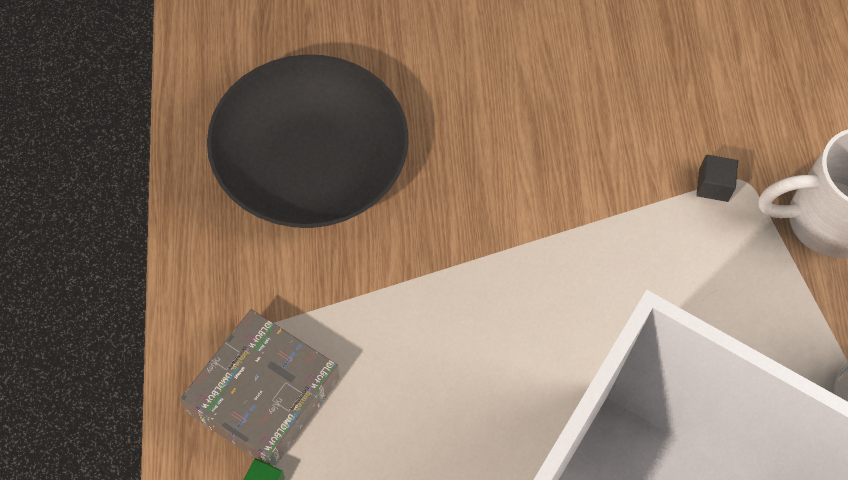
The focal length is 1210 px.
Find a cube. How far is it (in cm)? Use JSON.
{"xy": [717, 178], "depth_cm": 93.3}
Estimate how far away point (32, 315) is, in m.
1.806
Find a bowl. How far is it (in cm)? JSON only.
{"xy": [307, 141], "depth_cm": 96.1}
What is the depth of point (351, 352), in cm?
88.8
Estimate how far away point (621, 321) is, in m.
0.906
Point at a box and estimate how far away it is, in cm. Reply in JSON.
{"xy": [260, 388], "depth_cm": 84.2}
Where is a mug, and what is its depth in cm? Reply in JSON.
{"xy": [817, 201], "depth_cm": 89.4}
